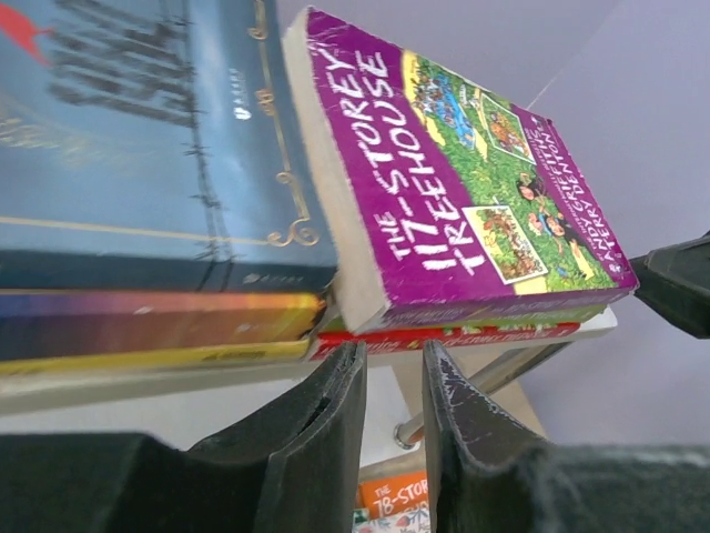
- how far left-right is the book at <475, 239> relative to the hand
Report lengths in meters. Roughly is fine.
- Right 0.03 m.
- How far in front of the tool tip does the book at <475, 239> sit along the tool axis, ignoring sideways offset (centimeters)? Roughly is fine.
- 6 cm.
